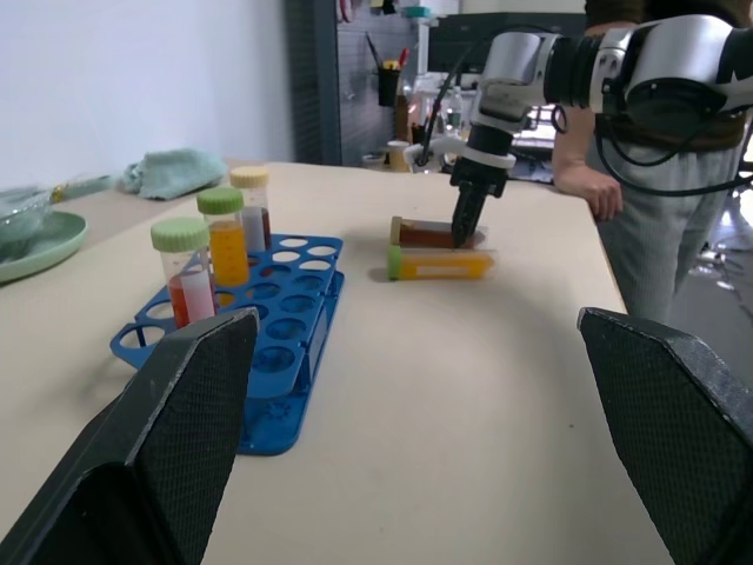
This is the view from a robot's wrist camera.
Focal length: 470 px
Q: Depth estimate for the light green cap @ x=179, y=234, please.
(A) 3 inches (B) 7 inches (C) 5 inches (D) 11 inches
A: D
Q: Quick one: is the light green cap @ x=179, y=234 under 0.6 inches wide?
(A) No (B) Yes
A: A
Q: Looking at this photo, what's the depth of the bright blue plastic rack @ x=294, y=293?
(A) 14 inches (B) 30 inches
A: A
